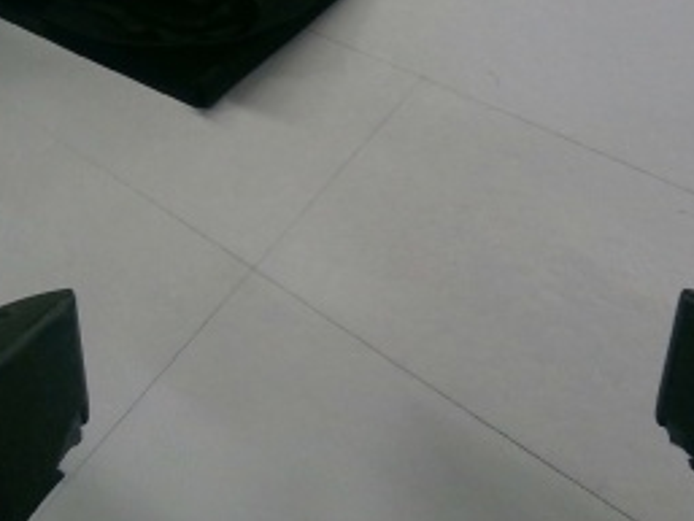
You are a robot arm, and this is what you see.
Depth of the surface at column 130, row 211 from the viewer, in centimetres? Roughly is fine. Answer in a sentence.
The surface at column 130, row 211 sits 19 cm from the camera.
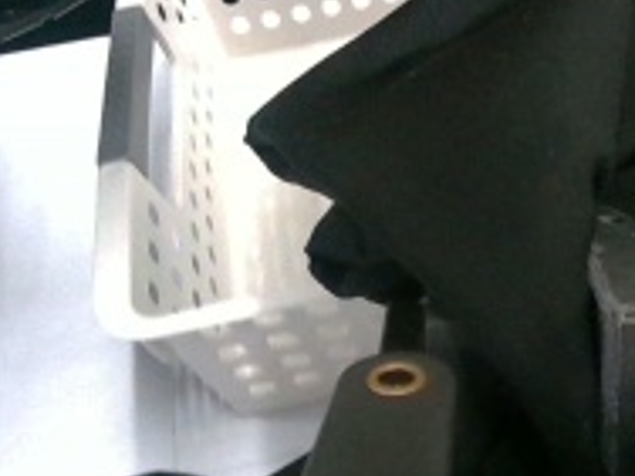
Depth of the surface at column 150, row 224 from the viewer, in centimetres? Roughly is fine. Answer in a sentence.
The surface at column 150, row 224 sits 24 cm from the camera.
